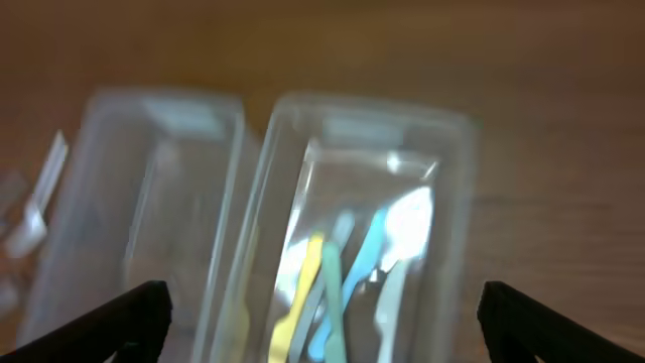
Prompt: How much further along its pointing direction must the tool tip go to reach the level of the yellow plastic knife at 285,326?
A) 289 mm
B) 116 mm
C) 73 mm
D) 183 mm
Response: D

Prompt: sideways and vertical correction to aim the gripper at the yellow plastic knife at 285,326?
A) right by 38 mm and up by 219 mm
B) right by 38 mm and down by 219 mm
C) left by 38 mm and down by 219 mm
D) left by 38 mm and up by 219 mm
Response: C

